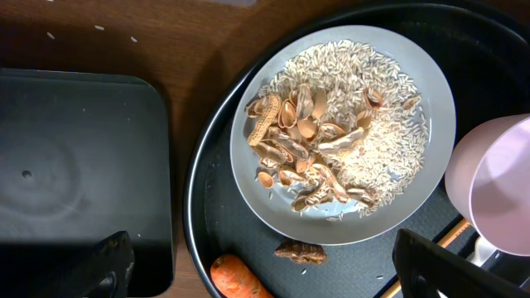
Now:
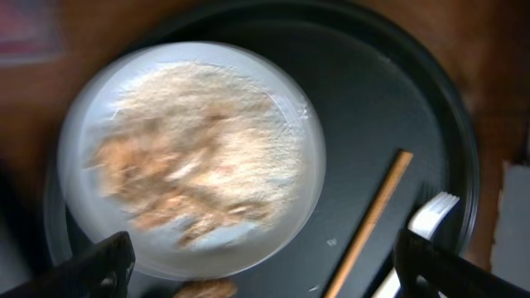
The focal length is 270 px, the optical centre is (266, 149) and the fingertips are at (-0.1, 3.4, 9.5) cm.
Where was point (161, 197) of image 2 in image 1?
[301, 160]
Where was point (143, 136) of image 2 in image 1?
[306, 101]
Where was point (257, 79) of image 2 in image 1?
[414, 79]
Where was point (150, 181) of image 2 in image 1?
[299, 143]
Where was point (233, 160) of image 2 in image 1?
[372, 145]
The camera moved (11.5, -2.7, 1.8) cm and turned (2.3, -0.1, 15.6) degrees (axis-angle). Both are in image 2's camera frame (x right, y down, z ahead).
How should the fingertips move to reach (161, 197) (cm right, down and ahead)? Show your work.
Same point in image 1: (301, 160)
Lens distortion: small
With the camera's turn undone = (301, 160) rotated by (-2.3, 0.1, -15.6) degrees = (305, 161)
Disparity in x = 305 - 161 = 144 px
Pixels from centre = 305 - 266 = 39 px
Depth = (focal length * move right - pixels from centre * move ahead) / disparity = (270 * 11.5 - 39 * 1.8) / 144 = (3105 - 70.2) / 144 = 3034.8 / 144 = 21.1 cm
Right of the camera = (x - centre x) * depth / focal length = (161 - 266) * 21.1 / 270 = -8.2 cm
Down from the camera = (y - centre y) * depth / focal length = (197 - 149) * 21.1 / 270 = 3.8 cm
Offset = (right, down, depth) - fingertips = (-8.2, 3.8, 21.1) - (-0.1, 3.4, 9.5) = (-8.1, 0.4, 11.6) cm
Between the fingers? no
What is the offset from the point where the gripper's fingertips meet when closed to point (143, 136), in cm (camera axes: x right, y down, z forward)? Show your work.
Same point in image 1: (306, 101)
Lens distortion: small
With the camera's turn undone = (306, 101) rotated by (-2.3, 0.1, -15.6) degrees = (293, 103)
Disparity in x = 293 - 143 = 150 px
Pixels from centre = 293 - 266 = 27 px
Depth = (focal length * move right - pixels from centre * move ahead) / disparity = (270 * 11.5 - 27 * 1.8) / 150 = (3105 - 48.6) / 150 = 3056.4 / 150 = 20.4 cm
Right of the camera = (x - centre x) * depth / focal length = (143 - 266) * 20.4 / 270 = -9.3 cm
Down from the camera = (y - centre y) * depth / focal length = (136 - 149) * 20.4 / 270 = -1.0 cm
Offset = (right, down, depth) - fingertips = (-9.3, -1.0, 20.4) - (-0.1, 3.4, 9.5) = (-9.2, -4.4, 10.9) cm
Between the fingers? no
